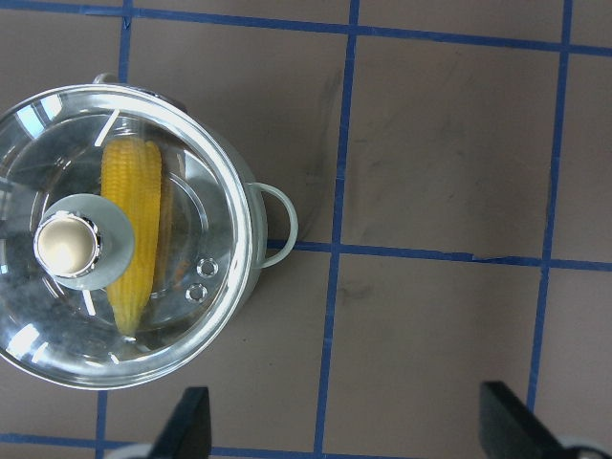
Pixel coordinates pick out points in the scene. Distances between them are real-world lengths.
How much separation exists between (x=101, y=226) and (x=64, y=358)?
5.12 inches

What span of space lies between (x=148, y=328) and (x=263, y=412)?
0.184 m

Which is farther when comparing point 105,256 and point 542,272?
point 542,272

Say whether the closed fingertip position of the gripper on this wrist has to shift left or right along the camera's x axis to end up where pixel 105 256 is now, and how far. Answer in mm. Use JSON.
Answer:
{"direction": "left", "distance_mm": 151}

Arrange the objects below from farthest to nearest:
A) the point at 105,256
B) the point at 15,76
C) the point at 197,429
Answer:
1. the point at 15,76
2. the point at 105,256
3. the point at 197,429

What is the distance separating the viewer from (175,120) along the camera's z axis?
0.345 metres

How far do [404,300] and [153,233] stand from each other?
0.273 m

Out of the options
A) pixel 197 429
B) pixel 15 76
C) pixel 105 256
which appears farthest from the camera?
pixel 15 76

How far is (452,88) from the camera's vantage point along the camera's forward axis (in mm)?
480

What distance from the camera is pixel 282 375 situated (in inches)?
19.29

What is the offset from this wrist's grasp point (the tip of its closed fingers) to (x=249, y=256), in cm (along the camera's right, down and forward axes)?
(-6.1, -3.6, 19.1)

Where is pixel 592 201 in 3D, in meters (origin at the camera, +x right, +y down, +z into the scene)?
(0.312, -0.028, 0.489)

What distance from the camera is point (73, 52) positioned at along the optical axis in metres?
0.467

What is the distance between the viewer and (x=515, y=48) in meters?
0.479

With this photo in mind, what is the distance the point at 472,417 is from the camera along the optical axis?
49.7 cm

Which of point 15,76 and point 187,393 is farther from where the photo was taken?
point 15,76

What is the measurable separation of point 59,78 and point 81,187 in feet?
0.500

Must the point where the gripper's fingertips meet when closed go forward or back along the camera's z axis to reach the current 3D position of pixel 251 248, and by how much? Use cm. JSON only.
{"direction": "forward", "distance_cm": 19.0}

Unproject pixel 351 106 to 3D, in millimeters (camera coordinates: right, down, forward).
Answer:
(43, -130, 478)

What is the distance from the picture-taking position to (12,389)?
0.483 m

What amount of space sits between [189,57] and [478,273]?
0.392 meters

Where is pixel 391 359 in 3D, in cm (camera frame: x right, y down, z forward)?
(8.9, 14.8, 49.2)

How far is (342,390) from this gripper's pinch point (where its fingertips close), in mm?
355

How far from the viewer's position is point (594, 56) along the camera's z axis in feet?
1.581

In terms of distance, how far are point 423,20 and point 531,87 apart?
139 mm

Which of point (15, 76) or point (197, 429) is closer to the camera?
point (197, 429)

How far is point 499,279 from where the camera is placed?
1.611 ft
